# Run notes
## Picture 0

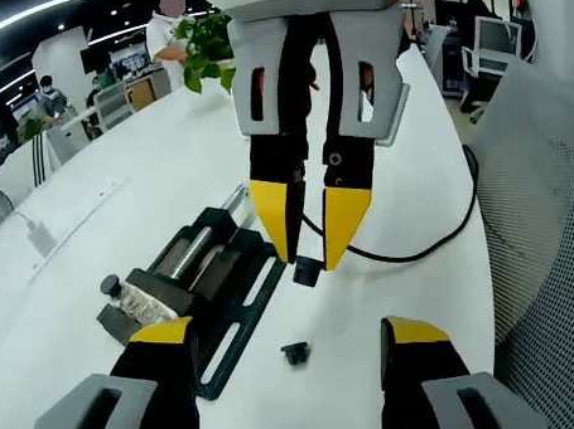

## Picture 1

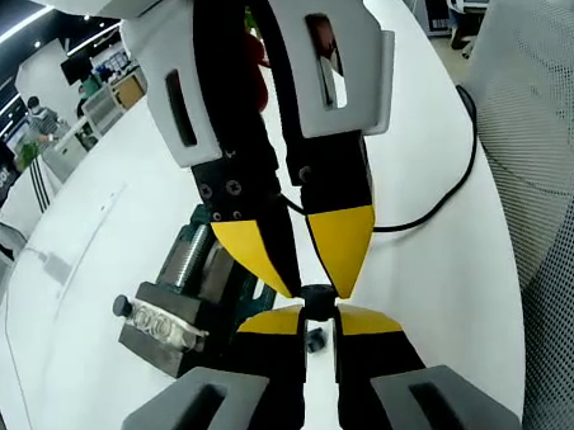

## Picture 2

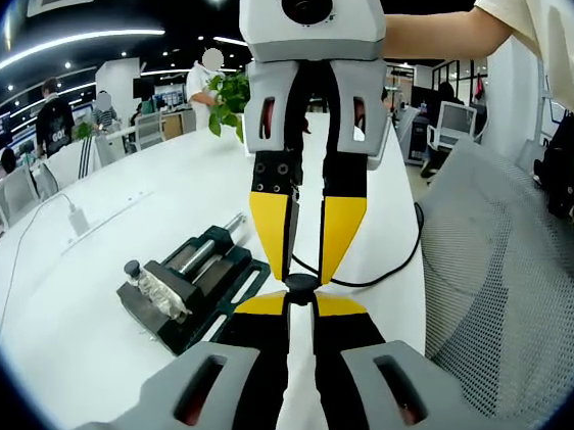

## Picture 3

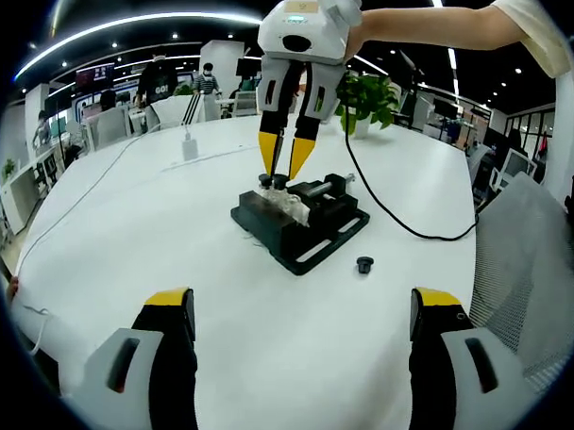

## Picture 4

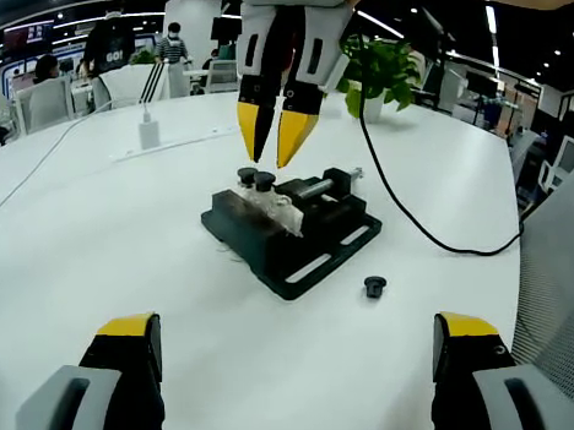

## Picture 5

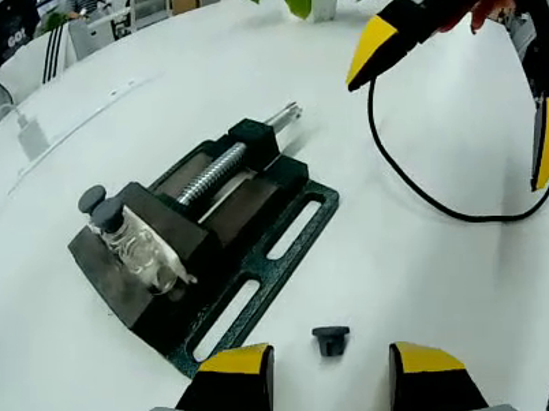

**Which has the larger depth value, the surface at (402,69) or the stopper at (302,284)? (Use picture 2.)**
surface at (402,69)

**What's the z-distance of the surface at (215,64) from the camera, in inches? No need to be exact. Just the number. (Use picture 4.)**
112

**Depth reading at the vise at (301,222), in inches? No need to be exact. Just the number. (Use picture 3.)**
8

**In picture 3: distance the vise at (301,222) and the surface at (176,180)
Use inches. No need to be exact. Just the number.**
11

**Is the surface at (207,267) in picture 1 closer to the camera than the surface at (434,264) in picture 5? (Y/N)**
N

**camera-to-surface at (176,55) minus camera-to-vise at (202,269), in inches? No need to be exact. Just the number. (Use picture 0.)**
41

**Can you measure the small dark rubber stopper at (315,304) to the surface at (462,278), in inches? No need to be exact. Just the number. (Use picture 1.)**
5

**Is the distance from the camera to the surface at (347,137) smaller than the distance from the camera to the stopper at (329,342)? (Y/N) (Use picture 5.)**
N

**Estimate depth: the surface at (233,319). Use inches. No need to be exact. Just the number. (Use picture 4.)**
7

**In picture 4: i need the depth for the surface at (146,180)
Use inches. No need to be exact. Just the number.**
13

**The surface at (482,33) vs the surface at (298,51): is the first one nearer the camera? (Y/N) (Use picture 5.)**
N

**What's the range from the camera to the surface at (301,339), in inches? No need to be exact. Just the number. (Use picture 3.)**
5

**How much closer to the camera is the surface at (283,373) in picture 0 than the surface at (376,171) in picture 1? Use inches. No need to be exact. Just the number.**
3

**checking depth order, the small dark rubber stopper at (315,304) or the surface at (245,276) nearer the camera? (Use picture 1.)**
small dark rubber stopper at (315,304)

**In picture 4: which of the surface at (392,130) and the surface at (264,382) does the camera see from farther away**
surface at (392,130)

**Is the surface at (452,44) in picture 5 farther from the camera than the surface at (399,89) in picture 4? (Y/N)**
N

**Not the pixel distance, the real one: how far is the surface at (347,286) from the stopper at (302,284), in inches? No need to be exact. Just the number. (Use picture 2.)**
5

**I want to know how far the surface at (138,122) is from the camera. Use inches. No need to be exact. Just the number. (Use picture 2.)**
95

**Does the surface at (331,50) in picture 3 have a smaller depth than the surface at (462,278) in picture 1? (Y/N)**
Y

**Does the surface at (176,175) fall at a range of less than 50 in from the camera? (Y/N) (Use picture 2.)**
Y

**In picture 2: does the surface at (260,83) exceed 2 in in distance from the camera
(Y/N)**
Y

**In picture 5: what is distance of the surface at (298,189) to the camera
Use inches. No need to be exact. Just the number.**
8

